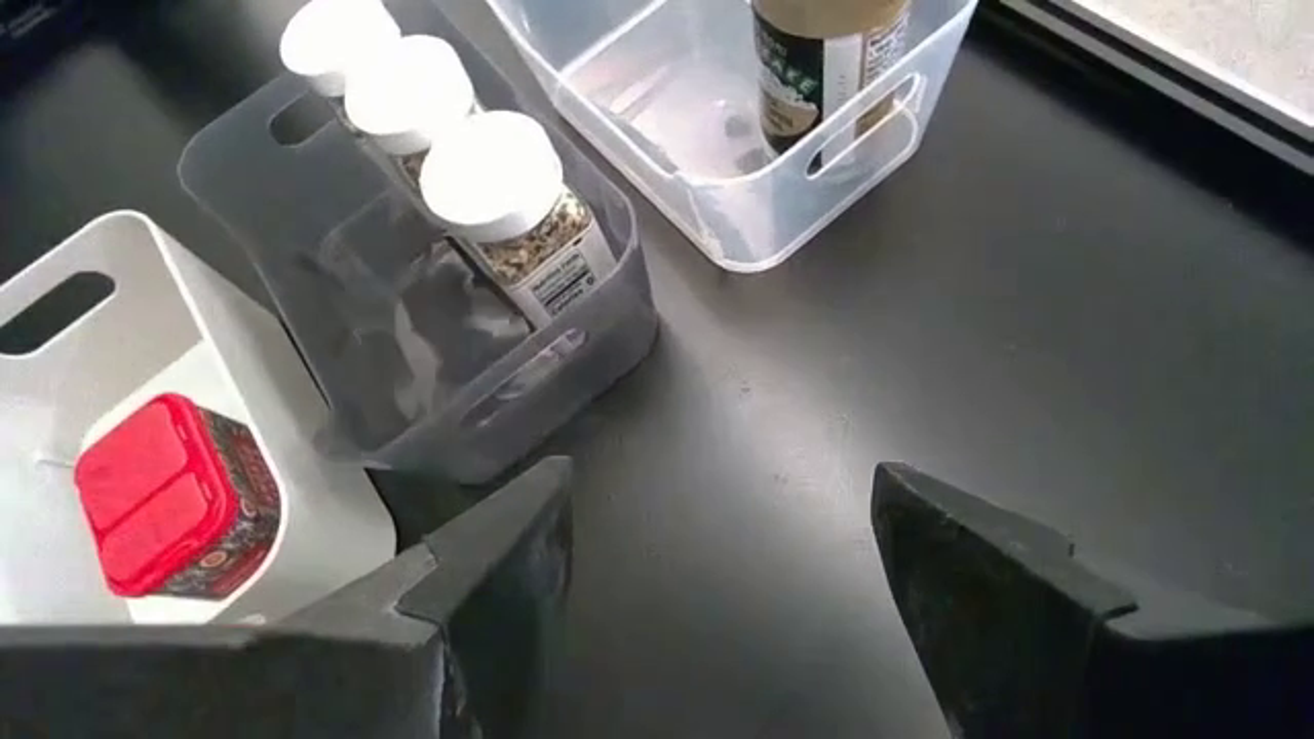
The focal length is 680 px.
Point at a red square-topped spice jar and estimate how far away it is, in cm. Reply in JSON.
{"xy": [171, 475], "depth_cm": 23.7}
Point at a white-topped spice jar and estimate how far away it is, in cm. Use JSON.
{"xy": [499, 198], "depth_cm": 21.5}
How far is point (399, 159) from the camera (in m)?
0.250
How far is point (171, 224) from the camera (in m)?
0.414
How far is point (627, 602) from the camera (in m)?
0.274
